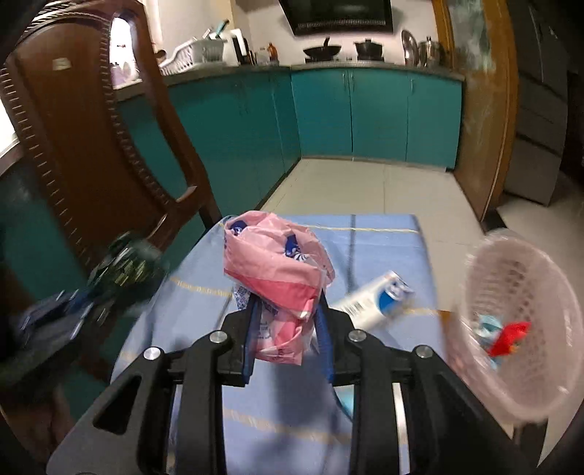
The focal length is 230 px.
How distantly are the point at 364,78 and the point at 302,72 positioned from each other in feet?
1.471

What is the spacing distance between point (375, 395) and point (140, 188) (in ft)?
1.192

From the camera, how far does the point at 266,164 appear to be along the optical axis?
1253 mm

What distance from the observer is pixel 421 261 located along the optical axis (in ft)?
0.960

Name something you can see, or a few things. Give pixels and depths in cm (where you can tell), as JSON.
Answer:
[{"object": "pink mesh basket", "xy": [511, 387]}, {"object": "crumpled pink wrapper", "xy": [273, 270], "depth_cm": 11.5}, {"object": "carved wooden chair", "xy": [91, 154]}]

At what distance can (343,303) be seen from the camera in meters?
0.242

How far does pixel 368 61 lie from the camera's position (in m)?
1.095

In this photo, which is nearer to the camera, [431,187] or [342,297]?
[342,297]

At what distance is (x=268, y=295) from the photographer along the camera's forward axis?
115mm

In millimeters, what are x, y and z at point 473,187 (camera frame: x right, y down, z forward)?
(1167, -318, 1031)

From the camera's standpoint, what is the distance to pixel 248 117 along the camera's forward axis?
997 mm

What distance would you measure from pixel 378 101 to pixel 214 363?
5.552 ft

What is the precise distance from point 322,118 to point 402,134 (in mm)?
608

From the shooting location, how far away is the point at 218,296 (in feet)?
1.029

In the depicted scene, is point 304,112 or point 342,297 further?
point 304,112

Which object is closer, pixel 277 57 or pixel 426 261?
pixel 426 261

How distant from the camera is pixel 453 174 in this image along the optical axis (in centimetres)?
136.4

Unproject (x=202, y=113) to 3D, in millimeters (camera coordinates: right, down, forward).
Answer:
(-326, -471, 710)
